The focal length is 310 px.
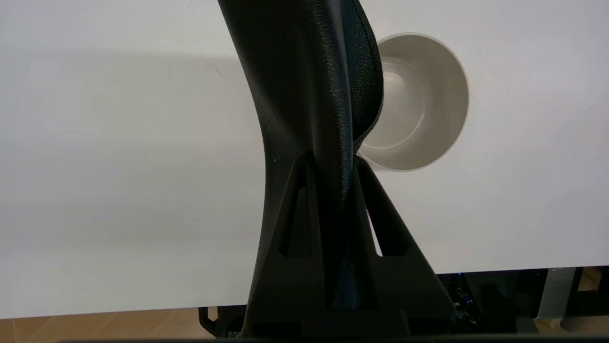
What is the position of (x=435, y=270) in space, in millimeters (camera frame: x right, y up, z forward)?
(146, -110, 353)

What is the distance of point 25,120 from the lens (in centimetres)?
26.3

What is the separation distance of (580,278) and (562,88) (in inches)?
15.11

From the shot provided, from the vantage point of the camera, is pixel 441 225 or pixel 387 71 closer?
pixel 387 71

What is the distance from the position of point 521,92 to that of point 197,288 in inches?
15.80

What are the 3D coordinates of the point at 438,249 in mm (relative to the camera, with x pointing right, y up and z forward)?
(148, -84, 349)

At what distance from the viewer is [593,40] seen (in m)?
0.328

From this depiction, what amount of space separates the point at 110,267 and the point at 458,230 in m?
0.370

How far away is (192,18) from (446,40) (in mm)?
242

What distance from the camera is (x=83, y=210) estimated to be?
0.284 metres

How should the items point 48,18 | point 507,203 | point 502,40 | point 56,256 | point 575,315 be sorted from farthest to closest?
point 575,315 > point 507,203 > point 502,40 > point 56,256 > point 48,18

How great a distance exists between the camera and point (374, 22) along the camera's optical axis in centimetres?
29.1

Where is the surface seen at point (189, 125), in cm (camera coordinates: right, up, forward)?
(-11.0, 4.6, 28.3)

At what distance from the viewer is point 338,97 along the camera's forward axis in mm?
96

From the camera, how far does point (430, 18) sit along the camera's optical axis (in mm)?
298

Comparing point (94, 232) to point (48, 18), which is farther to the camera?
point (94, 232)

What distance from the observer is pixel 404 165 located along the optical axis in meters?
0.287

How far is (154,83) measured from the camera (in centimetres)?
27.2

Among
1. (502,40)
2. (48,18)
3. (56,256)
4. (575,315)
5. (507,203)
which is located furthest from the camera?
(575,315)

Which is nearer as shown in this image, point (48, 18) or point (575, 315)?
point (48, 18)

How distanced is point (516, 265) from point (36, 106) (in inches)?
20.78

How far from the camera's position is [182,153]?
28.7 centimetres

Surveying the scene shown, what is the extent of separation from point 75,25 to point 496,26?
0.390 m
